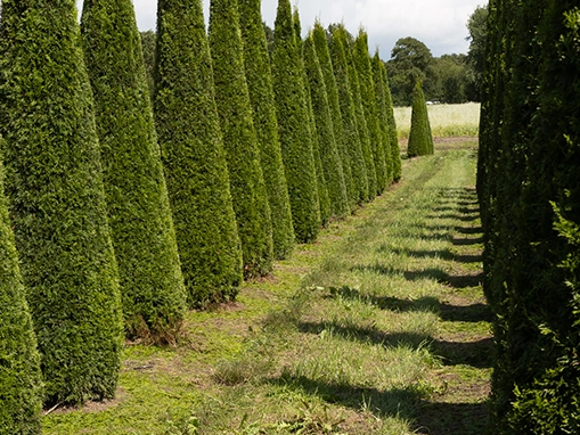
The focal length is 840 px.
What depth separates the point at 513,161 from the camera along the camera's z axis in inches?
243

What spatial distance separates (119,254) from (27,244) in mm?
2179

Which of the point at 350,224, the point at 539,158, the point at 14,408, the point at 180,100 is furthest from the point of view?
the point at 350,224

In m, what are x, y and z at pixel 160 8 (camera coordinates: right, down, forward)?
(-1.93, -3.12, 12.27)

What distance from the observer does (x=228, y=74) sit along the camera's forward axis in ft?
47.0

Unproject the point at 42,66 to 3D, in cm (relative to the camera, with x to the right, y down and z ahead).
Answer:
(-230, -141, 756)

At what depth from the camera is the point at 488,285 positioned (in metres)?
11.9

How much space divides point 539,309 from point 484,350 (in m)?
6.00

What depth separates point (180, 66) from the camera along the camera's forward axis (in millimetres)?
12119

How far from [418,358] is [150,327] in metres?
3.17

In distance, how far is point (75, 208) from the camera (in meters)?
7.76

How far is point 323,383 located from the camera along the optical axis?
8.61 metres

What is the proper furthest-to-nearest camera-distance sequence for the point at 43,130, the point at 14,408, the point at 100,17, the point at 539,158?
the point at 100,17 > the point at 43,130 > the point at 14,408 > the point at 539,158

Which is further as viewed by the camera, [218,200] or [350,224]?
[350,224]

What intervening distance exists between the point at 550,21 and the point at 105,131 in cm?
634

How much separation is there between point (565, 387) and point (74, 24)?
216 inches

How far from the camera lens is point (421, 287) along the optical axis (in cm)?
1400

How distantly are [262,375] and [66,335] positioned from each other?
84.6 inches

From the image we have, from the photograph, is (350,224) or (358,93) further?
(358,93)

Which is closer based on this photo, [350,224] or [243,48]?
[243,48]

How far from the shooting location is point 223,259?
476 inches

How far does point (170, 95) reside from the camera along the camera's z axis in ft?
39.5

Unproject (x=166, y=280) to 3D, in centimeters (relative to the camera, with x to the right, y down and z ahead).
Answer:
(-149, 76, 1003)
